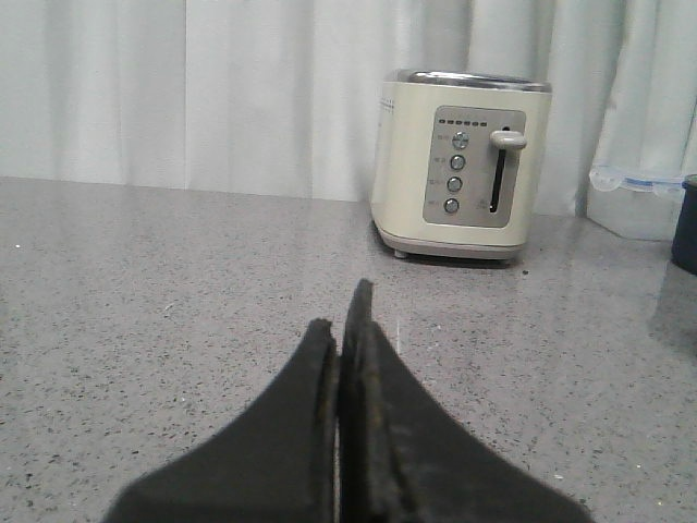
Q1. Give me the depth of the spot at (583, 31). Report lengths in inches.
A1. ~28.0 in.

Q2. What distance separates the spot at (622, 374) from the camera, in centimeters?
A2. ~35.0 cm.

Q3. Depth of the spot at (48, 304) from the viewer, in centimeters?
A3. ~39.1 cm.

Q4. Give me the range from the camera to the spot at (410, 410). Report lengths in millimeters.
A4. ~82 mm.

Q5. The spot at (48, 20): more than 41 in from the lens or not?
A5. No.

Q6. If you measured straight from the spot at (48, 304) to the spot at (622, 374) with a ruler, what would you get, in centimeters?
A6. ~40.0 cm.

